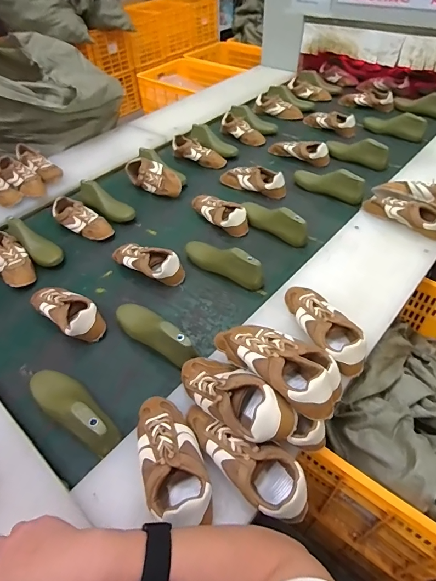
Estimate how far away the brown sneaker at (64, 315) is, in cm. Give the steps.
Edges: (41, 288), (101, 338)
True span across the view ≈ 18.9 cm
Apparent span = √((101 - 41)² + (338 - 288)²) = 78 px
Focal length ≈ 360 px
Distance from the camera = focal length × true span / apparent span = 360 × 18.9 / 78 = 87.2 cm
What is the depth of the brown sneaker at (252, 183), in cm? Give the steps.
Edges: (220, 175), (286, 193)
True span across the view ≈ 23.2 cm
Apparent span = √((286 - 220)² + (193 - 175)²) = 68 px
Distance from the camera = focal length × true span / apparent span = 360 × 23.2 / 68 = 122.8 cm
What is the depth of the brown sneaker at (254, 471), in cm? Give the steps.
Edges: (193, 405), (304, 516)
True span across the view ≈ 25.1 cm
Apparent span = √((304 - 193)² + (516 - 405)²) = 157 px
Distance from the camera = focal length × true span / apparent span = 360 × 25.1 / 157 = 57.6 cm
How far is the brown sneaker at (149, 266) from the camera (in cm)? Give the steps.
Edges: (116, 248), (184, 278)
True span across the view ≈ 20.1 cm
Apparent span = √((184 - 116)² + (278 - 248)²) = 74 px
Distance from the camera = focal length × true span / apparent span = 360 × 20.1 / 74 = 97.8 cm
